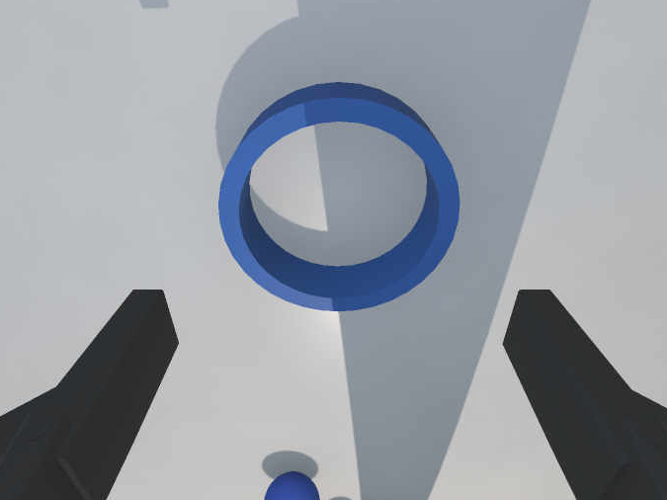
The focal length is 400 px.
Prompt: Estimate depth: the ball seen at <291, 498>. Give it in millimeters. Return JSON.
Response: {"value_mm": 270}

Prompt: What's the distance from my viewpoint to the spot at <591, 175>? Give it in millimeters. Return JSON.
Response: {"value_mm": 170}

Prompt: I need to know which of the spot at <405, 377> and the spot at <531, 58> is farther from the camera. Return JSON.
Response: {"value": "spot at <405, 377>"}

Prompt: How far does the spot at <224, 421> lie from the point of view of this shot? Give it in millimeters. Return JSON.
Response: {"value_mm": 265}

Prompt: How distant is the ball seen at <291, 498> from the spot at <13, 398>? Give it in millimeters. Return JSON.
Response: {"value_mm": 189}

Prompt: In this picture, how far from the camera is the spot at <13, 398>? Give it in millimeters. Return JSON.
Response: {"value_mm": 252}

Prompt: depth from camera for the spot at <468, 64>
Give it in millimeters. Return JSON.
Response: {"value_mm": 147}

